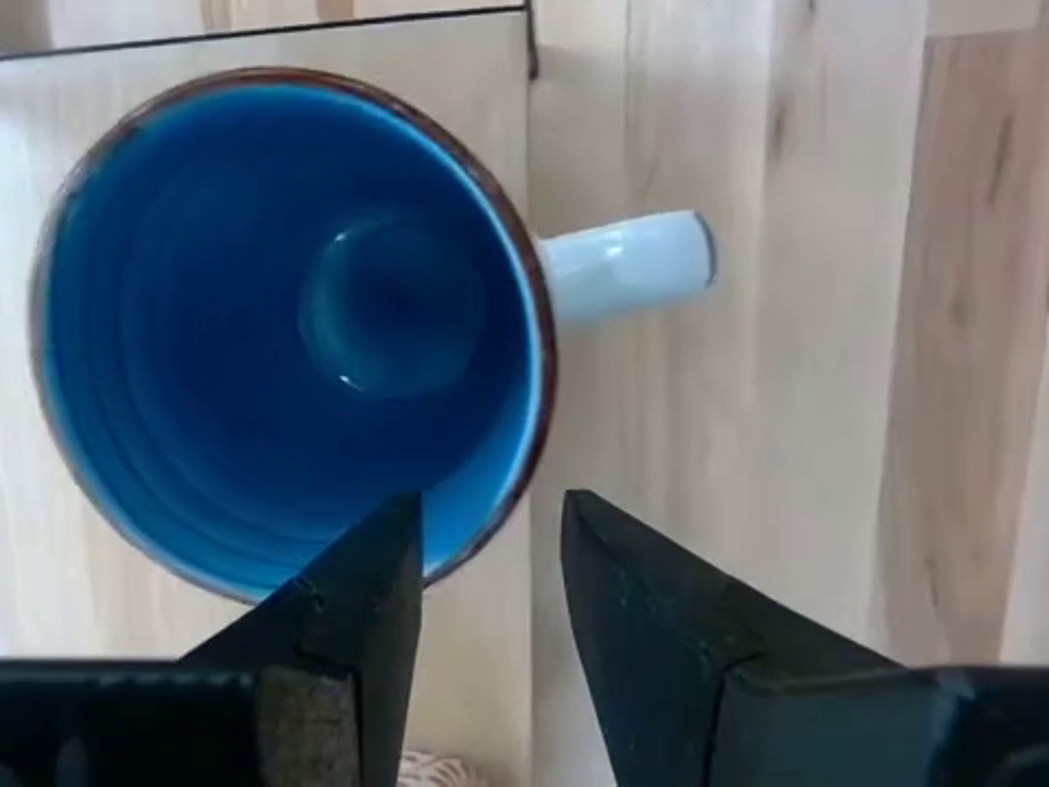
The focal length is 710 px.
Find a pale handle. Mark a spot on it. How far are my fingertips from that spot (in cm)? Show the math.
Where the fingertips would meet: pixel (503, 522), depth ≈ 11.0 cm
Pale handle: pixel (630, 265), depth ≈ 11.9 cm
Forward = object depth − fingertip depth = 11.9 − 11.0 = 0.9 cm
Right of the fingertips ≈ 2.2 cm
Down from the fingertips ≈ -4.1 cm
Straight-line distance = √(forward² + right² + down²) = √(0.9² + 2.2² + (-4.1)²) = 4.7 cm
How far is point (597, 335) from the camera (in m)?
0.245
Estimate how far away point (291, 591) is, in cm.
7.2
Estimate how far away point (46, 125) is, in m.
0.215
